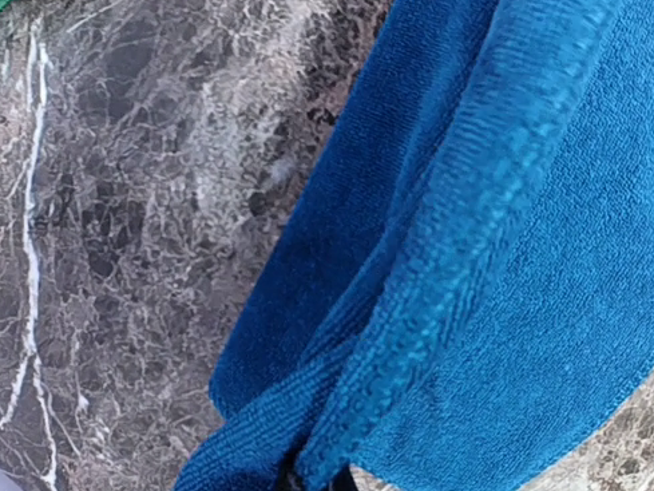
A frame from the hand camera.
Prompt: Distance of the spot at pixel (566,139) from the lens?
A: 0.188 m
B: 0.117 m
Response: B

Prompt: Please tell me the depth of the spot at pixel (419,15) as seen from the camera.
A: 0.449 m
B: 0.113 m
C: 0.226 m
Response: B

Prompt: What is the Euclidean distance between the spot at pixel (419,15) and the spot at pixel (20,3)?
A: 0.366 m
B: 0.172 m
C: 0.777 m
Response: B

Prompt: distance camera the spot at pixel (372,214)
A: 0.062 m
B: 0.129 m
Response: B

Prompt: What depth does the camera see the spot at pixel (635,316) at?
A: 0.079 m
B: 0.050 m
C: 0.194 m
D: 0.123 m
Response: D

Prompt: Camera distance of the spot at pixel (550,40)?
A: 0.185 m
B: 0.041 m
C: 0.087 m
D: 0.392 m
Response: C

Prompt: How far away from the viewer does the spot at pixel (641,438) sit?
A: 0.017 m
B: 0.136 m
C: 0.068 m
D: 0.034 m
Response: B

